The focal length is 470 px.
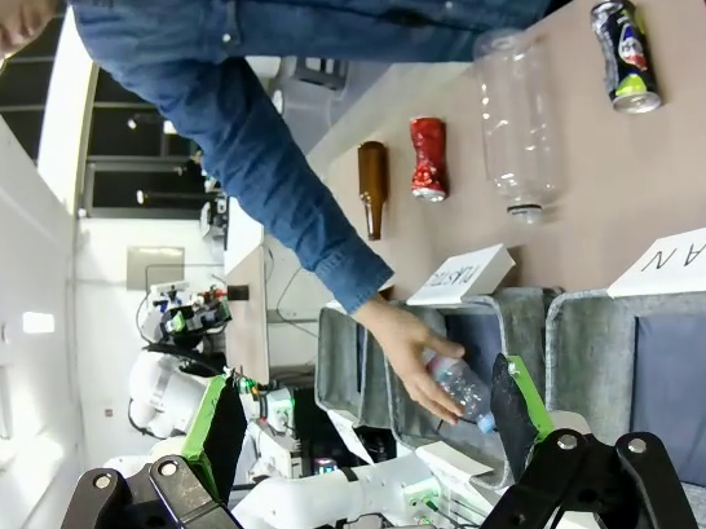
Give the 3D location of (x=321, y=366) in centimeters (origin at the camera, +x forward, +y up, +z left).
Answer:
(102.3, -22.5, 7.0)

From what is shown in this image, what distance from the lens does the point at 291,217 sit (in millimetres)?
602

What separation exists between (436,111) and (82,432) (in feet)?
18.455

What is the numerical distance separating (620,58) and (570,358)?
29.0 cm

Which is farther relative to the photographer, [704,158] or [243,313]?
[243,313]

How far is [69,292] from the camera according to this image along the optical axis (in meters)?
4.863

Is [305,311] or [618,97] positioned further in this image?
[305,311]

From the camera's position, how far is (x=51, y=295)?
4123 millimetres

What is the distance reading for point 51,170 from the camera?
16.093 ft

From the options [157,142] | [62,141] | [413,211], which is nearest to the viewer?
[413,211]

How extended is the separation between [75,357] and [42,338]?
1.416 meters

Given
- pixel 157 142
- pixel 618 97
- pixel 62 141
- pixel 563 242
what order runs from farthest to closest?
1. pixel 157 142
2. pixel 62 141
3. pixel 563 242
4. pixel 618 97

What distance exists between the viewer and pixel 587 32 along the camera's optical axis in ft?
1.459

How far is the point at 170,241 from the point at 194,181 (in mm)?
861

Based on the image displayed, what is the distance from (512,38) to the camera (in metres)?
0.560

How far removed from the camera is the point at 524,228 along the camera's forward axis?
1.863 feet

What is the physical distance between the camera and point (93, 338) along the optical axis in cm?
517.1

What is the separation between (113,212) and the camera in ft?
17.960

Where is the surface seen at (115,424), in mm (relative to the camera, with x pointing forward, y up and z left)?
(5101, -1986, 2937)

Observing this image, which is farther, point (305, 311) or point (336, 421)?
point (305, 311)

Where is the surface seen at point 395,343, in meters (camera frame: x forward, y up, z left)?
(0.585, -0.099, -0.053)

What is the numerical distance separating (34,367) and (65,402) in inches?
41.14

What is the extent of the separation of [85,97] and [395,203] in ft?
19.720
